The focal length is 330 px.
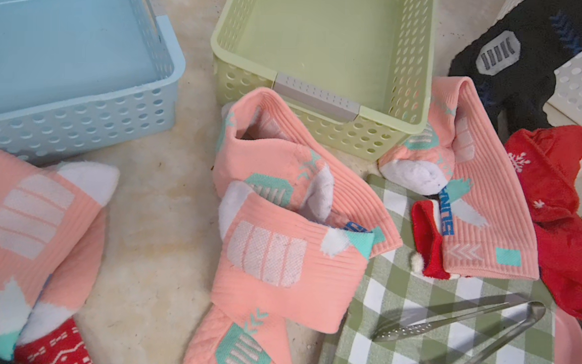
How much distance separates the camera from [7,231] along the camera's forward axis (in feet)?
0.74

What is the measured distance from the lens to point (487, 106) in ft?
1.38

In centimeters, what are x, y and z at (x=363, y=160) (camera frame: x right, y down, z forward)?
(7.9, -2.2, 38.5)

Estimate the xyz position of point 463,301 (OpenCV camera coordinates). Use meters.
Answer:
(0.168, 0.111, 0.345)

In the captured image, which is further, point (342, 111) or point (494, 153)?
point (494, 153)

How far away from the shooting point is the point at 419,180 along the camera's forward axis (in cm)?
35.7

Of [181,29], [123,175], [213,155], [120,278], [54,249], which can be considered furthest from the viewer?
[181,29]

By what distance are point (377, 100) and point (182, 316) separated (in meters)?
0.32

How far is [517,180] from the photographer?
342 mm

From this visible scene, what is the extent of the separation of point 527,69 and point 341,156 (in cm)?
20.5

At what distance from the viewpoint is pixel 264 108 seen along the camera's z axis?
11.60 inches

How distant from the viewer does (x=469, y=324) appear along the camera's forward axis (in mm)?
339

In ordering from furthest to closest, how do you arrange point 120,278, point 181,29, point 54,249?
point 181,29 → point 120,278 → point 54,249

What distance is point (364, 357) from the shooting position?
298mm

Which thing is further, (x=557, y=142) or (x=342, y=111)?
(x=557, y=142)

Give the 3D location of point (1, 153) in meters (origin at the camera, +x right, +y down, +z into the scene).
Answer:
(-0.219, -0.020, 0.231)

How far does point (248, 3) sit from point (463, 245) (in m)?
0.33

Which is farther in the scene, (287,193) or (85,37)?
(85,37)

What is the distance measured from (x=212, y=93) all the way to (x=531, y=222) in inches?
13.25

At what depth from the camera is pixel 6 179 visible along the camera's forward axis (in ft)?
0.75

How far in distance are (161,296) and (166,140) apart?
0.14 meters

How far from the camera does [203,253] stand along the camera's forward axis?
30.0 cm

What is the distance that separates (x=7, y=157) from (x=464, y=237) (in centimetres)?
39.7
